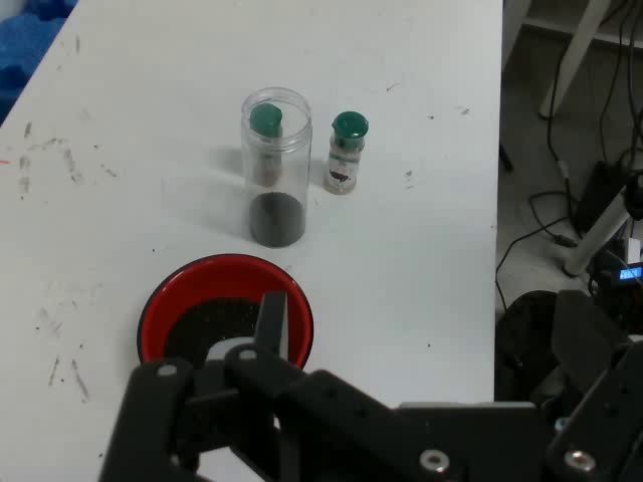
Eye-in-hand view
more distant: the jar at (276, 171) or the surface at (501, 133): the surface at (501, 133)
